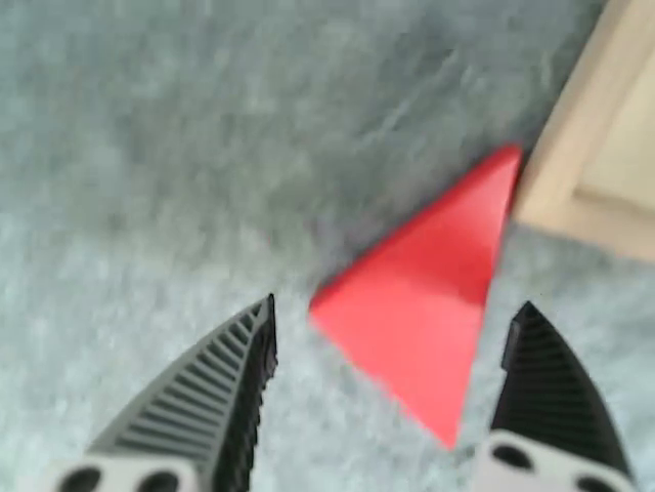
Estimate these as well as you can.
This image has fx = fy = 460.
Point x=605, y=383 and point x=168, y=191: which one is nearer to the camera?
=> point x=168, y=191
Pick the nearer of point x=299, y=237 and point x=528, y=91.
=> point x=528, y=91
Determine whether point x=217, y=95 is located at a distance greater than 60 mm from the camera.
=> yes
